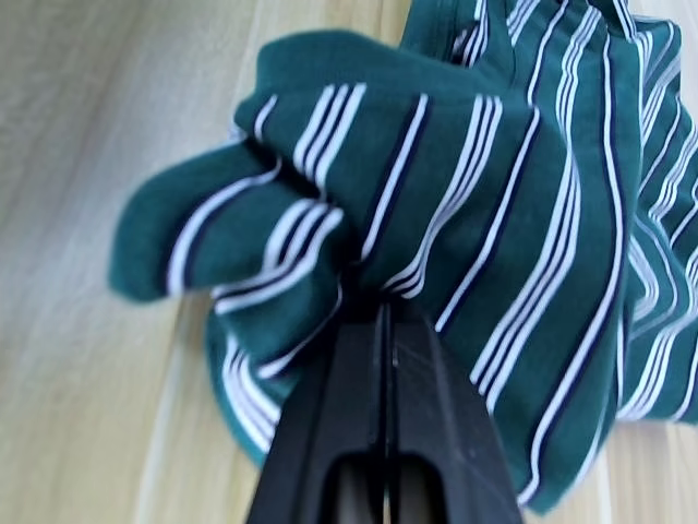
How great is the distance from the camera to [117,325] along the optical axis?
0.327 ft

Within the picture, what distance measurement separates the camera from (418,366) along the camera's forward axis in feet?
0.211

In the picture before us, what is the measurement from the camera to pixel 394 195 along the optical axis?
87 millimetres

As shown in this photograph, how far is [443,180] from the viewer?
0.094 m

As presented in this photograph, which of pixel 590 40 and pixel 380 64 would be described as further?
pixel 590 40

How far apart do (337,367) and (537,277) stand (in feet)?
0.254

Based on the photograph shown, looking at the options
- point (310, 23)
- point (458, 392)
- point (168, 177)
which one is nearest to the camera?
point (458, 392)

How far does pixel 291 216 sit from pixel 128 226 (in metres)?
0.042

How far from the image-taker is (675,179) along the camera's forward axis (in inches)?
7.64

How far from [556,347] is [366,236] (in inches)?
2.89

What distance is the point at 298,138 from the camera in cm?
8.9

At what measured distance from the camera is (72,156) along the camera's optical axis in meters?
0.103

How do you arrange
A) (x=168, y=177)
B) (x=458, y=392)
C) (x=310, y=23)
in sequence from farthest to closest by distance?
(x=310, y=23), (x=168, y=177), (x=458, y=392)

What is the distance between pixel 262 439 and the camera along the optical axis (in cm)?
9.1

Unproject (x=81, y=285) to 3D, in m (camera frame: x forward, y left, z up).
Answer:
(0.097, 0.081, -0.001)

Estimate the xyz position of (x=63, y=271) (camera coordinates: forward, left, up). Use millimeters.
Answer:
(96, 85, 3)

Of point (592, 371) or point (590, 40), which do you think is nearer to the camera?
point (592, 371)

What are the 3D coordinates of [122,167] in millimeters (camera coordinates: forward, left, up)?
(108, 76, 37)

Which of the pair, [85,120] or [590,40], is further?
[590,40]

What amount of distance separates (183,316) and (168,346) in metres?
0.010

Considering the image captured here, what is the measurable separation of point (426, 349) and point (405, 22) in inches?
6.93

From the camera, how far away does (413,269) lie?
0.093m

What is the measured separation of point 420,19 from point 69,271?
180mm
